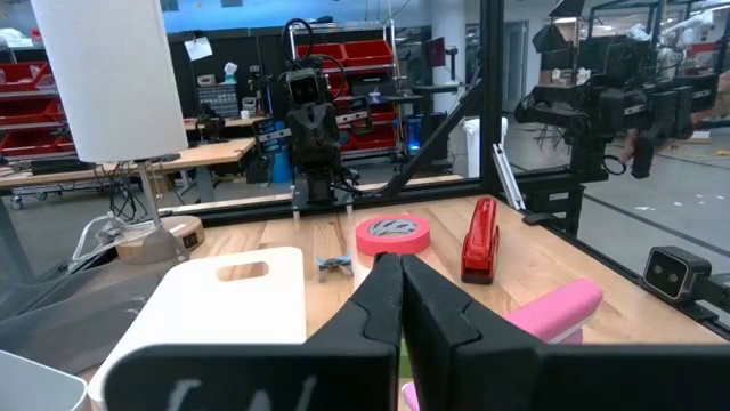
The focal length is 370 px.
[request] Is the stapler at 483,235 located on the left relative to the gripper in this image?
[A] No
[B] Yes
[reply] [A]
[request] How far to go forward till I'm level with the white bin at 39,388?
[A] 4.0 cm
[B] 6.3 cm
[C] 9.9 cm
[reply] [C]
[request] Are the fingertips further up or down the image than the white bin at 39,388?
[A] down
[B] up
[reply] [B]
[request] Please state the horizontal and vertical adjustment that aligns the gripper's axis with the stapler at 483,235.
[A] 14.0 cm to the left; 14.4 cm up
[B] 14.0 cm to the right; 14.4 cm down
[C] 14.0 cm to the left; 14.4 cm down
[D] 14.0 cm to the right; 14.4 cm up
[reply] [B]
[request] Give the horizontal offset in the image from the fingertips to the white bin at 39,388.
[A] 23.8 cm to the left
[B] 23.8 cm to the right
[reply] [A]
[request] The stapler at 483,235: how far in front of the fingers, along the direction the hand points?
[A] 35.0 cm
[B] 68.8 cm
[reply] [A]
